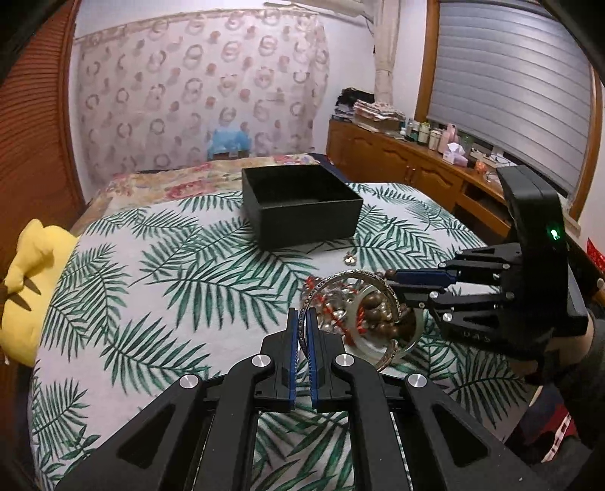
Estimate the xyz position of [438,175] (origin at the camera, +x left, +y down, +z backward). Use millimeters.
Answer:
(-817, -489, -1168)

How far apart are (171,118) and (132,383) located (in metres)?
2.091

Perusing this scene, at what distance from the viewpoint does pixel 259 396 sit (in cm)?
6.6

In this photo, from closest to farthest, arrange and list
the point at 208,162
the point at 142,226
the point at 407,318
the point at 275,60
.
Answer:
1. the point at 407,318
2. the point at 142,226
3. the point at 208,162
4. the point at 275,60

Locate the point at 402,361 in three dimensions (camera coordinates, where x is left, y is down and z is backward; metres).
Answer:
(-0.086, 0.091, -0.175)

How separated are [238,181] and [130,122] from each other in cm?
135.8

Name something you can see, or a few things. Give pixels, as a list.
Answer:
- yellow plush toy (27, 287)
- silver bangle (308, 298)

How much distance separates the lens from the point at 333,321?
0.605ft

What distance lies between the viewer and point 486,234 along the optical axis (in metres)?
1.002

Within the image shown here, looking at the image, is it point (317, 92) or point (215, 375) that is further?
point (317, 92)

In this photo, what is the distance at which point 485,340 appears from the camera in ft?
0.342

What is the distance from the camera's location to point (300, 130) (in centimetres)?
199.4

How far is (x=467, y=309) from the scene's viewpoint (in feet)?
0.434

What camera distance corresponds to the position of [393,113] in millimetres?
1490

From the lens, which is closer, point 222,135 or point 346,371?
point 346,371

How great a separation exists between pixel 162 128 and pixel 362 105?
5.562ft

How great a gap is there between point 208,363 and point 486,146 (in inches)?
76.53

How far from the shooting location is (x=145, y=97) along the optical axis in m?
1.240
